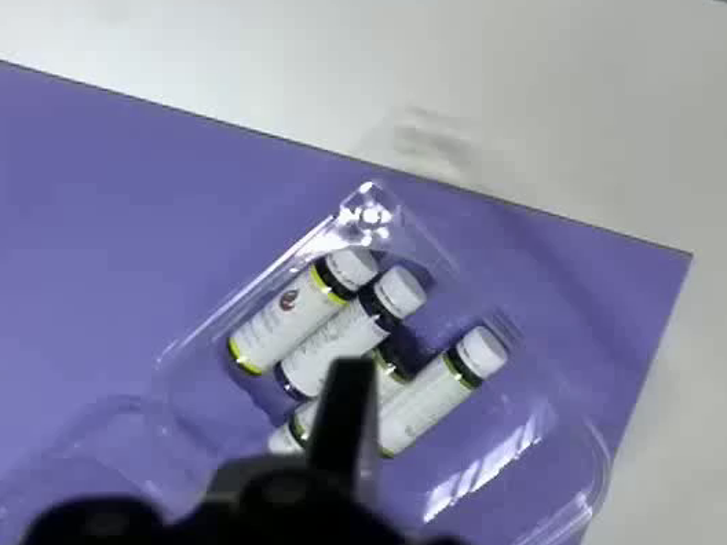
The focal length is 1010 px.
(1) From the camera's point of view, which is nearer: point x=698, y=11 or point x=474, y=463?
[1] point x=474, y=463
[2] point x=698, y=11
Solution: 2
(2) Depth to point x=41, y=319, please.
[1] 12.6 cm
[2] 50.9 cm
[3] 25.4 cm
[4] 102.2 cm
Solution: 2
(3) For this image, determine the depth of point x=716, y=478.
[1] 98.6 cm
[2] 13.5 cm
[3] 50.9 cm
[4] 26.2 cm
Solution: 3
